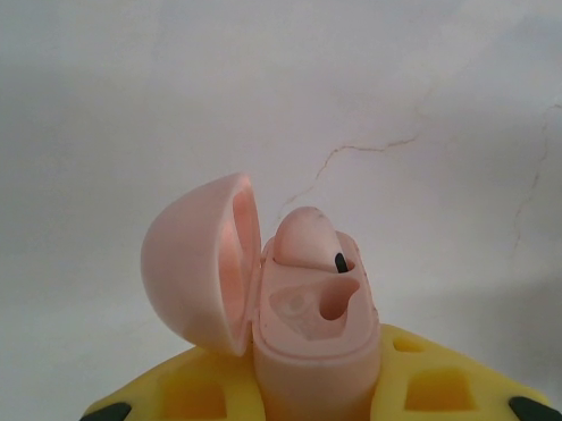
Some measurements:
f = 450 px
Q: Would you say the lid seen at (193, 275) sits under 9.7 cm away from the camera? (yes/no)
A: Yes
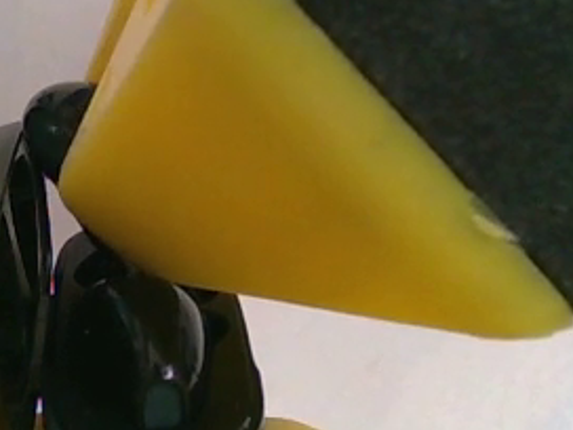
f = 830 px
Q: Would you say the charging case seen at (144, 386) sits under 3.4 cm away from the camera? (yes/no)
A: No
